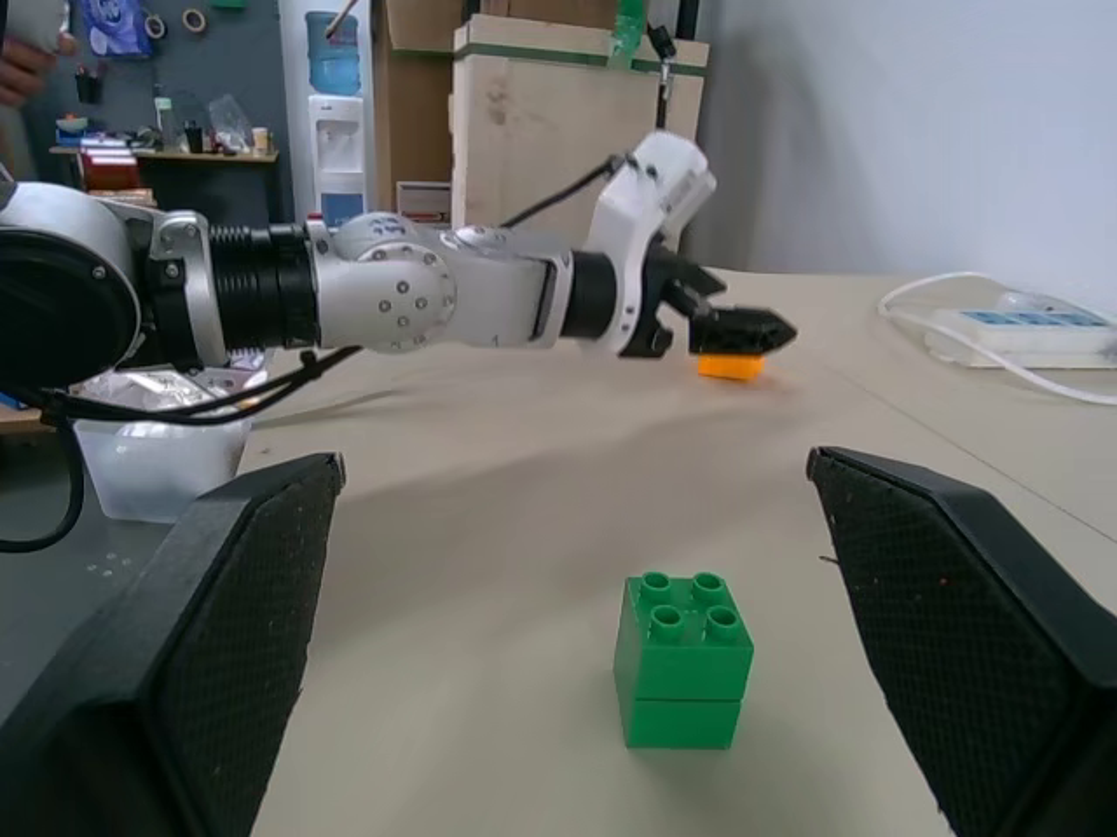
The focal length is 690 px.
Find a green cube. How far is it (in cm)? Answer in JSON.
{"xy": [685, 660], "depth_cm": 18.5}
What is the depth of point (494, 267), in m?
0.320
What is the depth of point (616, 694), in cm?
22.3
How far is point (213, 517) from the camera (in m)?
0.073
